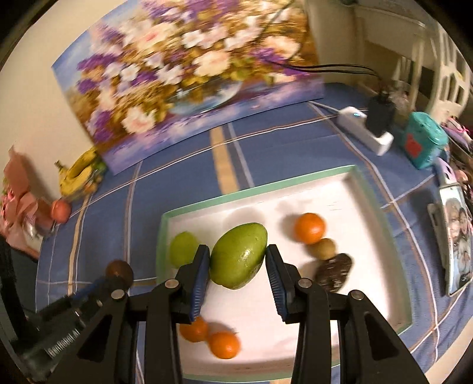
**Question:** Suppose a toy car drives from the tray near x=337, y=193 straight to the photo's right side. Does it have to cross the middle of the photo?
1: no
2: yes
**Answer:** 1: no

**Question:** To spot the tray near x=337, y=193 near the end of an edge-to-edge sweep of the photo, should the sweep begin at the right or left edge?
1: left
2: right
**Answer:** 1: left

